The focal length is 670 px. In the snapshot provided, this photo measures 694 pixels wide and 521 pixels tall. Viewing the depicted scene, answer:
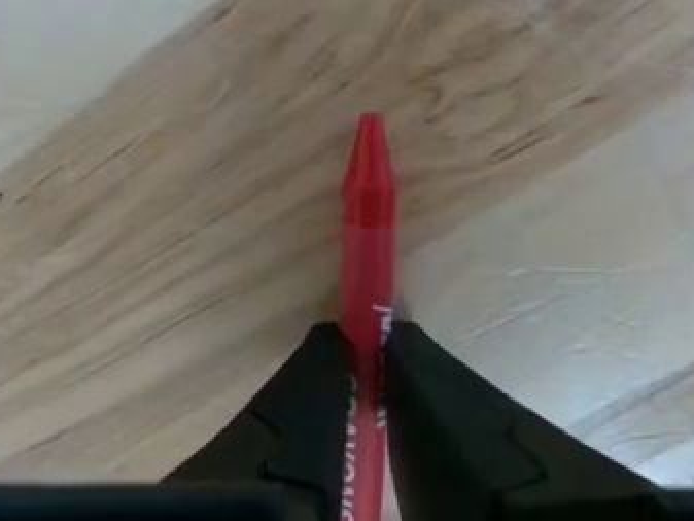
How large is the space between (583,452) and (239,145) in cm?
5.5

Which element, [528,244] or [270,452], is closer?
[270,452]

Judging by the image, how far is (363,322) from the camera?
3.79 inches

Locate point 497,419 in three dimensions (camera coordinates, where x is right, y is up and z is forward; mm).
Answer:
(16, -17, 73)

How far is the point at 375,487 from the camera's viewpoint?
0.337ft

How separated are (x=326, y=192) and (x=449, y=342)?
0.03 meters

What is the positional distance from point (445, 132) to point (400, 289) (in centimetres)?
2.4

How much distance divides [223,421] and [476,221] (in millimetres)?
50

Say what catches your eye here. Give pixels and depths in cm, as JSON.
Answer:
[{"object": "red crayon", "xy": [363, 219], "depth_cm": 9.1}]

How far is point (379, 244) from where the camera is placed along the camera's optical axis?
9.3 centimetres

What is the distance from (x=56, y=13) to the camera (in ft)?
0.26

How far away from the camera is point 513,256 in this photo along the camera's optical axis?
9.8cm

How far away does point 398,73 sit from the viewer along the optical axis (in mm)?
86

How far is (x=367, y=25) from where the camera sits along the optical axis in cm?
8.3

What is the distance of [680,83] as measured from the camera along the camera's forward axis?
9.0cm

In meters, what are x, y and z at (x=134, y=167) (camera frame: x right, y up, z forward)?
(-0.029, 0.012, 0.088)

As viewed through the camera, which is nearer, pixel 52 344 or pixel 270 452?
pixel 270 452
